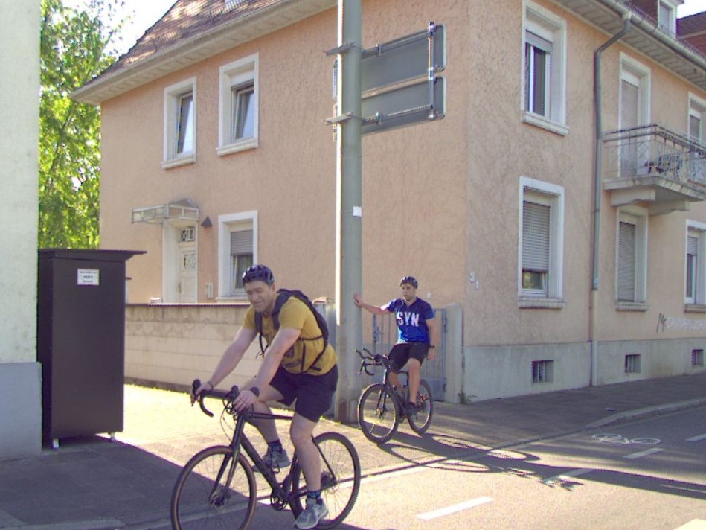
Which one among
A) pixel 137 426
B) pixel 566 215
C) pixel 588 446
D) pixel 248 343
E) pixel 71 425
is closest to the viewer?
pixel 248 343

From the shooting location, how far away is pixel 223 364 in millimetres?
4961

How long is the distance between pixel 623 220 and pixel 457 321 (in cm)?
674

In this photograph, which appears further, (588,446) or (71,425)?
(588,446)

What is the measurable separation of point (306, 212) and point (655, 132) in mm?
8786

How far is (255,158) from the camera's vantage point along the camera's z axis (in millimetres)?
16068

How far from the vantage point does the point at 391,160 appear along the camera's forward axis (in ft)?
45.0

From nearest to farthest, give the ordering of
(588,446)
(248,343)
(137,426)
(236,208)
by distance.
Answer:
1. (248,343)
2. (137,426)
3. (588,446)
4. (236,208)

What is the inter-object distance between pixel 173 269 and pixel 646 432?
1149 cm

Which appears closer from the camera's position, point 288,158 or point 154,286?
point 288,158

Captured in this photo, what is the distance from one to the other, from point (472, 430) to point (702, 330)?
527 inches

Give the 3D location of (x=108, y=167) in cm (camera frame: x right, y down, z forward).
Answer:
(-685, -266, 2003)

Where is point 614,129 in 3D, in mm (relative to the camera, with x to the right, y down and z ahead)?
(5357, -2691, 16974)

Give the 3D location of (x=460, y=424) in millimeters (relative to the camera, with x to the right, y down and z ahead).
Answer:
(1405, 2075, 10263)

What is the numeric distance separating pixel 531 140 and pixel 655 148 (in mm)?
5785

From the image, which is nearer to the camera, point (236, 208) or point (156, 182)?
point (236, 208)

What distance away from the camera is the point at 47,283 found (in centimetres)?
711

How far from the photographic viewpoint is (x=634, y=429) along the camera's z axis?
1095 centimetres

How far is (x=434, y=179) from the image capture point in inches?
518

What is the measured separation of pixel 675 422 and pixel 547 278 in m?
4.20

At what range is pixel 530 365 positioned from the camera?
1405 cm

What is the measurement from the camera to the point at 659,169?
1892 cm

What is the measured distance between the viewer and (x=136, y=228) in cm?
1898
